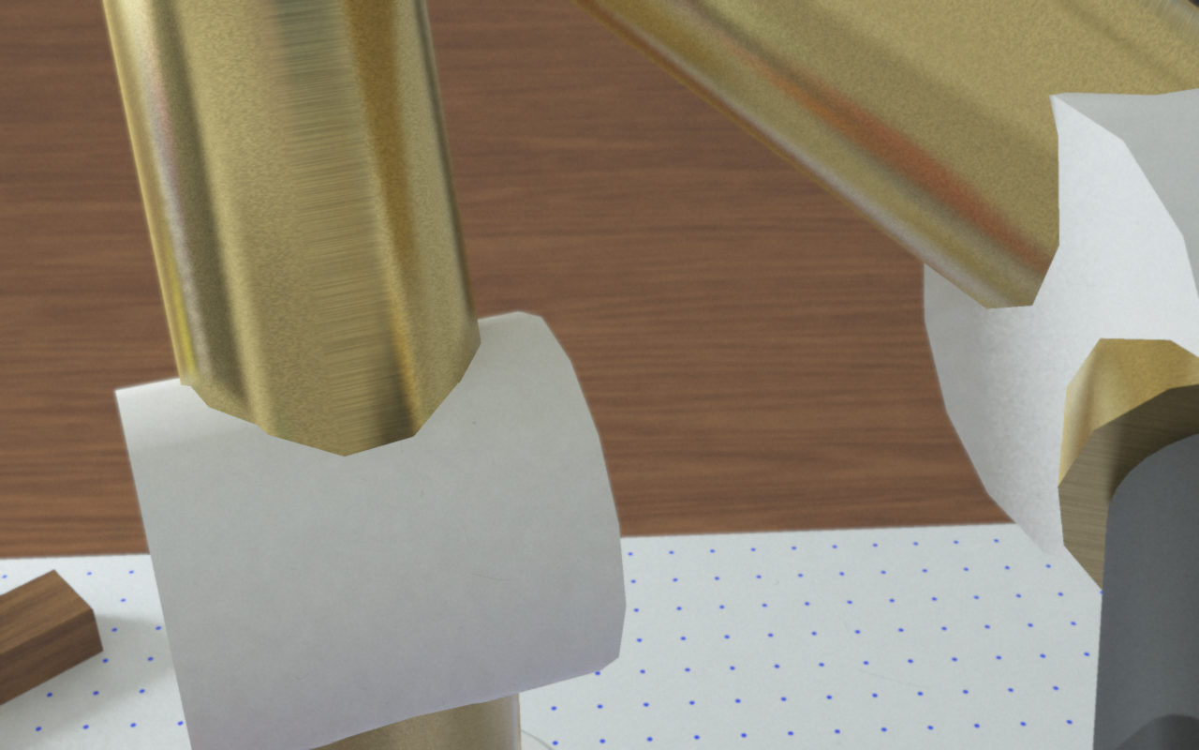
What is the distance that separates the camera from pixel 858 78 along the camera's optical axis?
13.01 inches

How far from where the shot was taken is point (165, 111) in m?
0.376

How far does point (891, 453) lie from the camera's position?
6.463ft

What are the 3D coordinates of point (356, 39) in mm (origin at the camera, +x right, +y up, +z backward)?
(-58, 80, -375)

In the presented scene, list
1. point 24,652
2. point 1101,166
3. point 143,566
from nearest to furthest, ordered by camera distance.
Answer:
point 1101,166 < point 24,652 < point 143,566

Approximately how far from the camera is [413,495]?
385mm

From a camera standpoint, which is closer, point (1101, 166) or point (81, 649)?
point (1101, 166)

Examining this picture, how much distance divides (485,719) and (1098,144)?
9.14 inches

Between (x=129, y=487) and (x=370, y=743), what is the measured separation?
1580 millimetres

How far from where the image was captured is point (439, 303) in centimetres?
39.7

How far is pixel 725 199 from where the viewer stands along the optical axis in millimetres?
2535

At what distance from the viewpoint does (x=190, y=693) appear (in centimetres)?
37.3

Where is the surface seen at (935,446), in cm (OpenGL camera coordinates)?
(42.2, -9.0, -198.1)

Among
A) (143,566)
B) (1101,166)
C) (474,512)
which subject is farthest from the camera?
(143,566)

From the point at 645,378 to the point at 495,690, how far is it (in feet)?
5.577

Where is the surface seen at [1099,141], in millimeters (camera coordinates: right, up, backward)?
(98, 46, -308)

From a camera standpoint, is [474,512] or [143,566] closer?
[474,512]

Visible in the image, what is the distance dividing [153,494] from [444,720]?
10.5cm

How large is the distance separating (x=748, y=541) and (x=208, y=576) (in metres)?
0.356

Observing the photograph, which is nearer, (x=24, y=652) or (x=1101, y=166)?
(x=1101, y=166)

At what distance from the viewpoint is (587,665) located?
0.421 meters

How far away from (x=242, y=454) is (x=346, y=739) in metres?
0.088

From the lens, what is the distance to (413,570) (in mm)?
383
